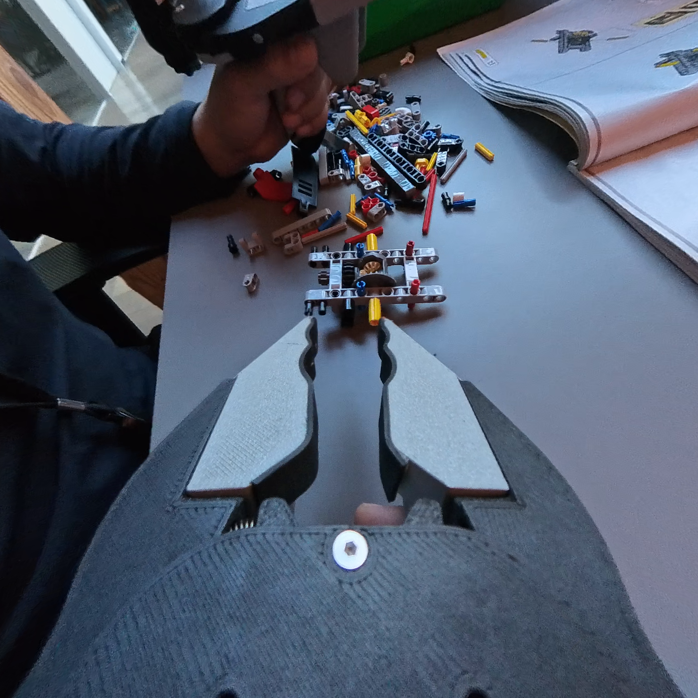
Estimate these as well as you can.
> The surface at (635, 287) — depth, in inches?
About 6.4 in from the camera.
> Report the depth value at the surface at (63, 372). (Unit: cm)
It's about 23.6 cm away.
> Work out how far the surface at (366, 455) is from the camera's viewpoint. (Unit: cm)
Maybe 15.7 cm.
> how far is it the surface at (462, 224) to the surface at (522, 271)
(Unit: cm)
Somewhere around 5.8 cm.
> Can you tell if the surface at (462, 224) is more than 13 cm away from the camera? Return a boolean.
True
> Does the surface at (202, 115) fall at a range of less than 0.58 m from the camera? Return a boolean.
True
